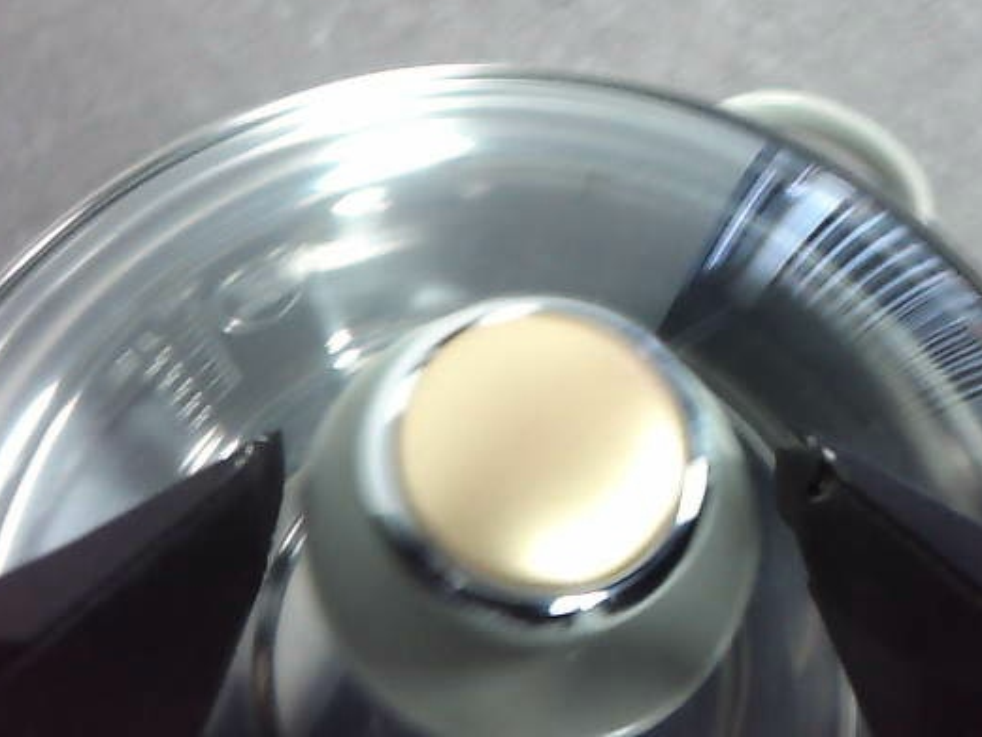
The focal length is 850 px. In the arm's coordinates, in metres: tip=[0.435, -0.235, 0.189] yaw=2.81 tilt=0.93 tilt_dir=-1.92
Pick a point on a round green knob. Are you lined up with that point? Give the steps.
Round green knob: pixel (540, 483)
Spot straight below the gripper: (533, 458)
Error right in the image ≈ -0.001 m
Error up in the image ≈ -0.011 m
Image right, in the arm's axes = (cos(yaw), sin(yaw)) = (cos(2.81), sin(2.81)) = (-0.946, 0.326)
Image up, in the arm's axes = (-sin(yaw), cos(yaw)) = (-0.326, -0.946)
Move = error right × image right + error up × image up = -0.001 × (-0.946, 0.326) + (-0.011) × (-0.326, -0.946) = (0.005, 0.010) m
Goal = tip + move = (0.435, -0.235) + (0.005, 0.010) = (0.440, -0.225) m
Distance to move = √(0.005² + 0.010²) = 0.011 m
Lined up (within 0.02 m)? 0.011 < 0.02, so yes
